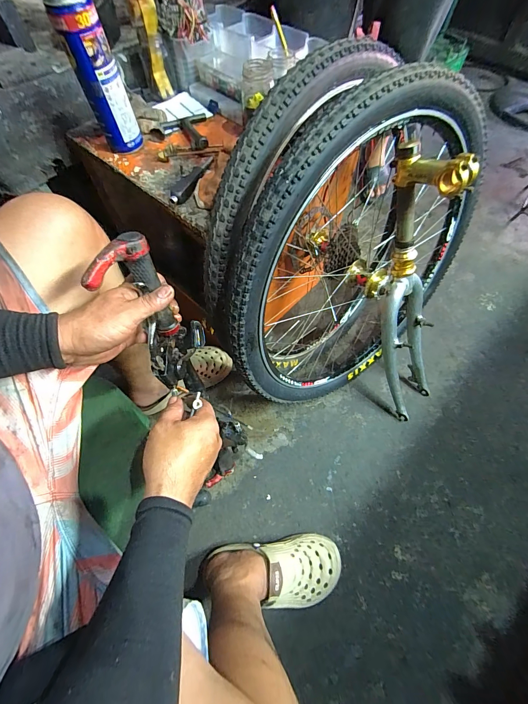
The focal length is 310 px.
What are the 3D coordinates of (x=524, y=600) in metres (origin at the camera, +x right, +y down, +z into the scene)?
(0.555, 0.530, 0.651)

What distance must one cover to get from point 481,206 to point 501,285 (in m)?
0.38

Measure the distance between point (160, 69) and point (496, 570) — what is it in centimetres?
131.6

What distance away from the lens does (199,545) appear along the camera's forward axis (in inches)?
27.48

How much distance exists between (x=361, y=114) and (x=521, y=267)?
1084mm

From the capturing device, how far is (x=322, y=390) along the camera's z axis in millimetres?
799

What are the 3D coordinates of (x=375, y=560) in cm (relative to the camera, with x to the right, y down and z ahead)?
(25.3, 47.4, 69.5)

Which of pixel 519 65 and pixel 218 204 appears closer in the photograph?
pixel 218 204

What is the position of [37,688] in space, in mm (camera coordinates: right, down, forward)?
(-185, 275, 249)

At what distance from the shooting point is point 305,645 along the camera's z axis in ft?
2.07

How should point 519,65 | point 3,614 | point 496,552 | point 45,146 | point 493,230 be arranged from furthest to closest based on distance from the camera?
1. point 519,65
2. point 493,230
3. point 496,552
4. point 45,146
5. point 3,614

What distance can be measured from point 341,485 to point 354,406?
0.21 metres

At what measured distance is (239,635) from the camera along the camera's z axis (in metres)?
0.39

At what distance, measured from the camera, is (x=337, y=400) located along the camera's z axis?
0.86 meters

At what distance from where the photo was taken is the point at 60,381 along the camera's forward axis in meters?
0.40

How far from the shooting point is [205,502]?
2.343 feet

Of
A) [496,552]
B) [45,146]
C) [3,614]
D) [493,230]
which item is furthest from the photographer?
[493,230]

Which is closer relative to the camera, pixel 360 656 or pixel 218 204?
pixel 218 204

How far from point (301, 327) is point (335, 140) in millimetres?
425

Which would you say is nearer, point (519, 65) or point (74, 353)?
point (74, 353)

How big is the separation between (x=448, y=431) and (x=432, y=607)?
0.40m

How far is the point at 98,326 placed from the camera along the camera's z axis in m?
0.33

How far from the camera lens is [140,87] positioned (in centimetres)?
66.4
